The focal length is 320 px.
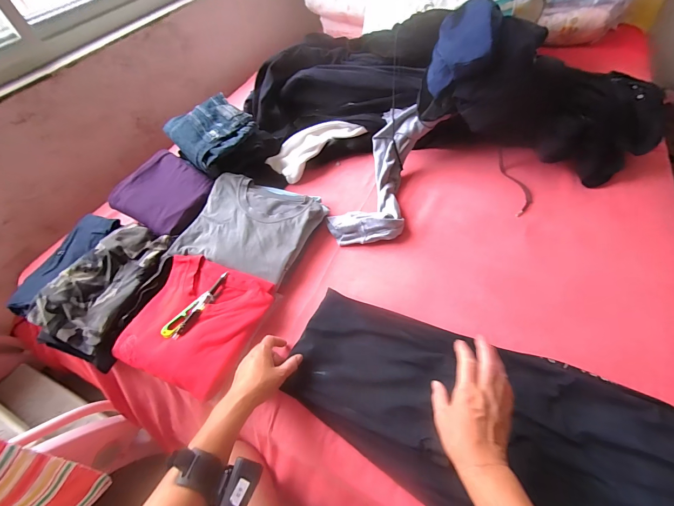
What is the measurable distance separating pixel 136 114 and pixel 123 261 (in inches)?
25.32

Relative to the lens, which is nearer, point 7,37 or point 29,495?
point 29,495

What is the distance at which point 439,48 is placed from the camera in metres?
0.682

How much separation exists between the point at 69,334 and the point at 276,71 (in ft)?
2.638

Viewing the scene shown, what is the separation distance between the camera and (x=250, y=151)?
0.793 meters

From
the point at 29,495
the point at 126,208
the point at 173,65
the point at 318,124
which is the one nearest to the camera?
the point at 29,495

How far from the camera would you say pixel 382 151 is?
78.1 cm

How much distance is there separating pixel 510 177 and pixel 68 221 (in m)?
1.246

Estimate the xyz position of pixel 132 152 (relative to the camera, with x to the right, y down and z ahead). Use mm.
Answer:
(-688, -337, 1063)

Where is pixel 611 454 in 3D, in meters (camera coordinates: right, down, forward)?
(0.372, 0.274, 0.429)

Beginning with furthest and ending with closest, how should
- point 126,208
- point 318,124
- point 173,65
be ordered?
point 173,65, point 318,124, point 126,208

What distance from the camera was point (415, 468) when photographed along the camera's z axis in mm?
433

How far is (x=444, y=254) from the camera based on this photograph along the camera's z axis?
0.655 metres

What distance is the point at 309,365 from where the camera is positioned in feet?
1.699

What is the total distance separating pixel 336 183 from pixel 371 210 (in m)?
0.140

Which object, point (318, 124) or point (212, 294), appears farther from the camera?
point (318, 124)

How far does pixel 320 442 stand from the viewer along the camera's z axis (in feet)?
1.572

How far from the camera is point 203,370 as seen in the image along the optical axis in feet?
1.661

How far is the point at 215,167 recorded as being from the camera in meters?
0.756

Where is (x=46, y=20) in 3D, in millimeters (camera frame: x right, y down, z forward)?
(-784, -625, 852)

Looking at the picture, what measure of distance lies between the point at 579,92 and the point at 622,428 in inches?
26.50

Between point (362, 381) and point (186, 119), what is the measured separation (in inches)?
30.11
